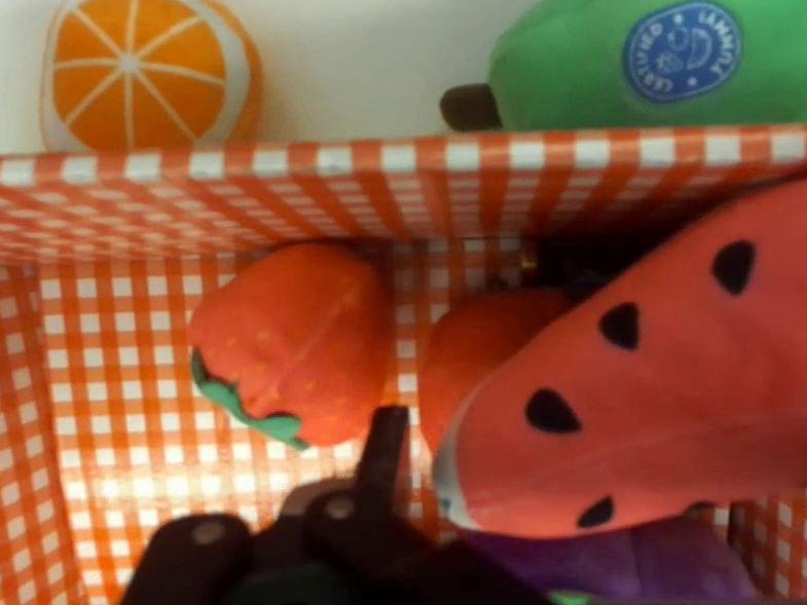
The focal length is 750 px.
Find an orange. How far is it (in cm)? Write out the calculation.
Position in the image: (152, 78)
Opposite edges: (43, 64), (260, 64)
Apparent size = 260 - 43 = 217 px
Real size ~ 5.1 cm
Depth = focal length * real size / apparent size = 750 * 5.1 / 217 = 17.6 cm
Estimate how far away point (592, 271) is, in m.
0.20
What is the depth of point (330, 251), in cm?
19.5
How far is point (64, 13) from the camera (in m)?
0.18
